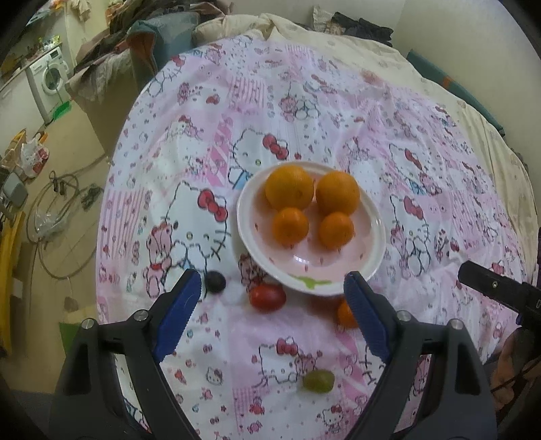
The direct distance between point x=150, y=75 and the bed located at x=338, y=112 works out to 42.3 cm.
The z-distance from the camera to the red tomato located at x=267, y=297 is 19.5 cm.
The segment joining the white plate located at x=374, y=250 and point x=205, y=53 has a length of 50.6 cm.
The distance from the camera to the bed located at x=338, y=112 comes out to 43.0 cm.
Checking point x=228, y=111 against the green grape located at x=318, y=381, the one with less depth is the green grape located at x=318, y=381.
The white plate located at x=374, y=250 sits 24.5 cm from the camera.
